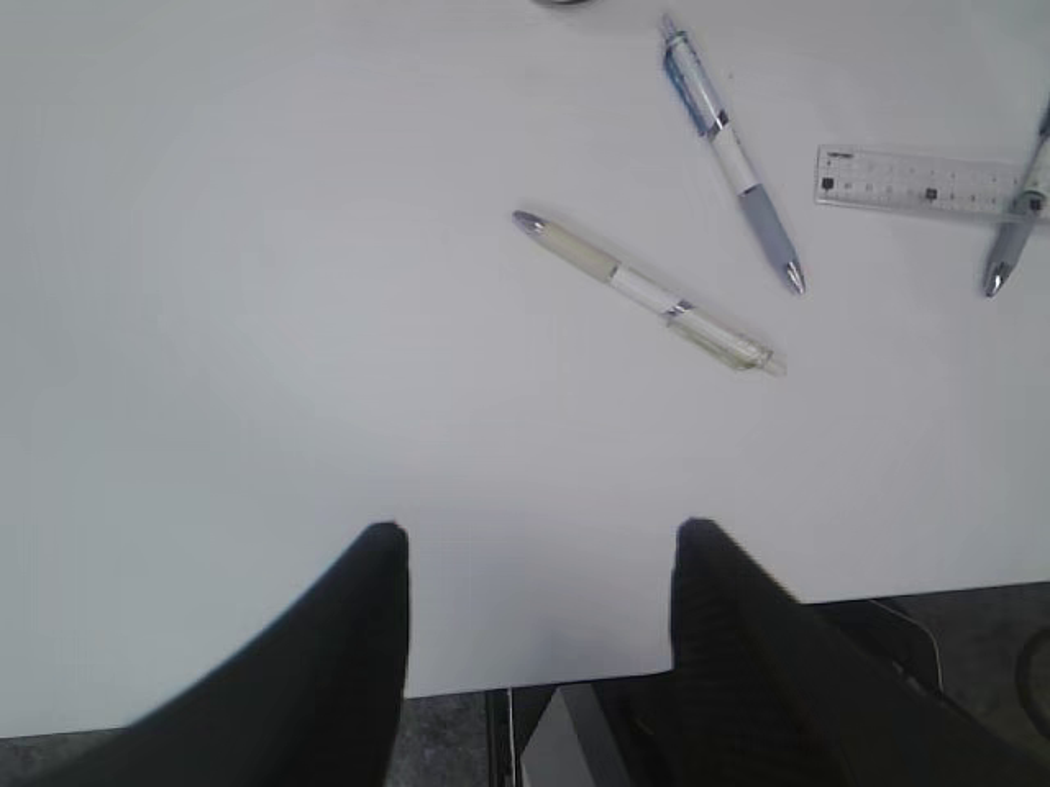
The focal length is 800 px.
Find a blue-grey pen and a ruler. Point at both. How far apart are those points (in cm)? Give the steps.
Blue-grey pen: at (683, 66), depth ≈ 38.6 cm
Ruler: at (855, 176), depth ≈ 39.8 cm
Difference across the image ≈ 10.0 cm
Depth difference = 39.8 - 38.6 = 1.2 cm
Total distance = √(difference across the image² + depth difference²) = √(10.0² + 1.2²) = 10.1 cm
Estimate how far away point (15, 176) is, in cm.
36.5
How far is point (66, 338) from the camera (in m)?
0.36
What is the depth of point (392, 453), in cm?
36.7
